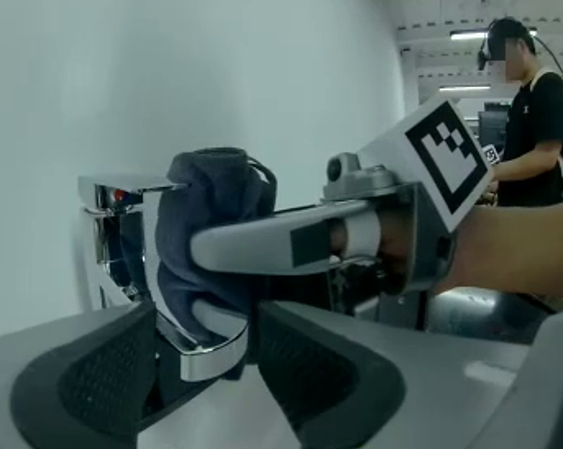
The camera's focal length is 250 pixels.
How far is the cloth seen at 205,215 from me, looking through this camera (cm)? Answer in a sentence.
The estimated depth of the cloth seen at 205,215 from the camera is 13.1 cm.
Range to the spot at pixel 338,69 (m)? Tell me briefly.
The spot at pixel 338,69 sits 0.784 m from the camera.
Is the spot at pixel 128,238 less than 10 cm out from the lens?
No
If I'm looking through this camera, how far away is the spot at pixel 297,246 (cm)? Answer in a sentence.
Looking through the camera, the spot at pixel 297,246 is about 12.9 cm away.
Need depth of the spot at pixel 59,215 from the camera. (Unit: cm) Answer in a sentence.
From the lens, the spot at pixel 59,215 is about 16.0 cm away.
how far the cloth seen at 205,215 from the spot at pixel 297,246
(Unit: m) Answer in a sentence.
Measured in 3D, the distance from the cloth seen at 205,215 to the spot at pixel 297,246 is 0.051 m.
